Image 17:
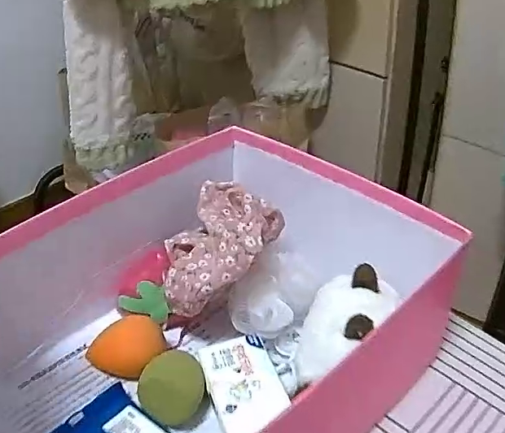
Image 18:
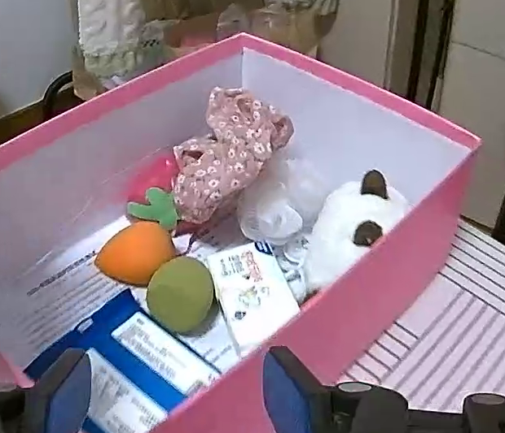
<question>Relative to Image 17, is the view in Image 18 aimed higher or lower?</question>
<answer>lower</answer>
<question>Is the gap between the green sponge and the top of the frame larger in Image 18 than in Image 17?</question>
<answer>no</answer>
